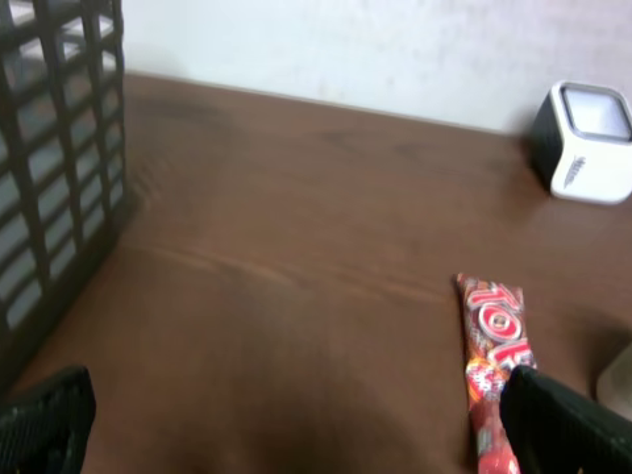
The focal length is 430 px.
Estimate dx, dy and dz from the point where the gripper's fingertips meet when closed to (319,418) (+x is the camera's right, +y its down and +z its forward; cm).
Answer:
(0.8, 7.1, 15.2)

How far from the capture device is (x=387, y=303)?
0.324m

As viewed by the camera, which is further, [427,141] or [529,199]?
[427,141]

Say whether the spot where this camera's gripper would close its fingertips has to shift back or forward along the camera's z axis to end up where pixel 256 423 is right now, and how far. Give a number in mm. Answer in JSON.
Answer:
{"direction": "forward", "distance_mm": 144}

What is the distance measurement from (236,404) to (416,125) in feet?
1.461

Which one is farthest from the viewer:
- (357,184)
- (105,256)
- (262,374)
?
(357,184)

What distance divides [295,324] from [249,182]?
7.01 inches

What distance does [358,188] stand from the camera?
0.437 metres

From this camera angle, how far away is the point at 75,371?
0.288 feet

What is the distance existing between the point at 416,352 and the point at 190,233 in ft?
0.656

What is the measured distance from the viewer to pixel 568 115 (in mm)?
471

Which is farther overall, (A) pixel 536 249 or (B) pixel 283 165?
(B) pixel 283 165

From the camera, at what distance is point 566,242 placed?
16.24 inches

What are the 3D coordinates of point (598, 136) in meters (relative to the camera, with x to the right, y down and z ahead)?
(0.293, -0.105, 0.456)

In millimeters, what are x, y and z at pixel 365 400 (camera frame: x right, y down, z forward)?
(30, 99, 259)

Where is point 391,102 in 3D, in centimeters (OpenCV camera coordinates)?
(10.2, -18.2, 58.3)

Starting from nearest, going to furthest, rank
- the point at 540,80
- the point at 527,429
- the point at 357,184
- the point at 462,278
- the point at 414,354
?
the point at 527,429 < the point at 414,354 < the point at 462,278 < the point at 357,184 < the point at 540,80

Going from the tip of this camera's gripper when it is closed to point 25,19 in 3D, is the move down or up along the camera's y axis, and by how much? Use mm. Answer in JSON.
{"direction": "up", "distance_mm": 122}

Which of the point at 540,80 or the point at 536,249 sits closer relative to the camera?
the point at 536,249

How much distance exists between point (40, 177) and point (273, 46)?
0.428 m

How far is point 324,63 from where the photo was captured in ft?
1.846

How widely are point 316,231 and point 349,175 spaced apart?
0.340 ft

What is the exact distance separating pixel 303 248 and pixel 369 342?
102mm

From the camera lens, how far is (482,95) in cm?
56.4

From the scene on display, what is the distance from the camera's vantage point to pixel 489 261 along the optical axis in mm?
376

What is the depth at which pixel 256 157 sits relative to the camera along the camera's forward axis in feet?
1.508

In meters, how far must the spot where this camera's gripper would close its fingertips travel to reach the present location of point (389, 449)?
0.173
